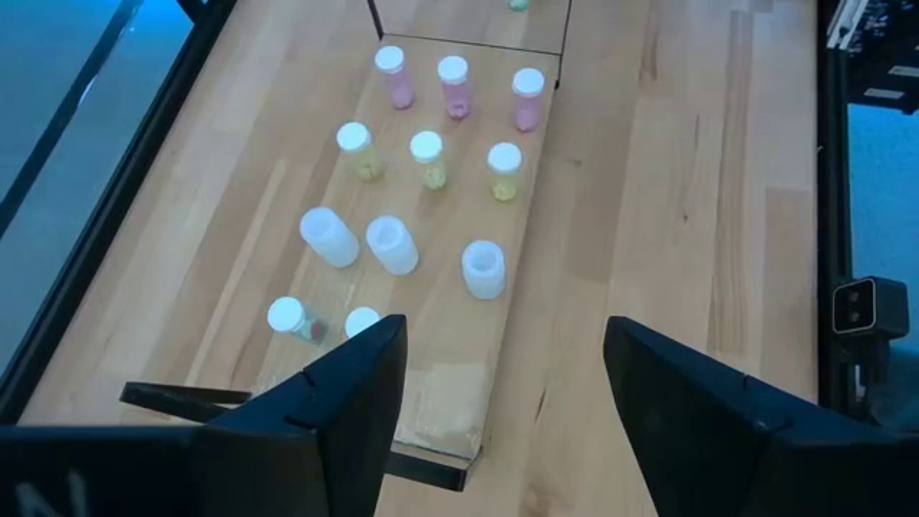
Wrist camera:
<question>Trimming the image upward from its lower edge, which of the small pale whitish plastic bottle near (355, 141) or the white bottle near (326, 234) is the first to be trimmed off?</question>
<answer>the white bottle</answer>
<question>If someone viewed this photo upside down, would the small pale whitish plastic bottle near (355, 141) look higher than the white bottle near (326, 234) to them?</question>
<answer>no</answer>
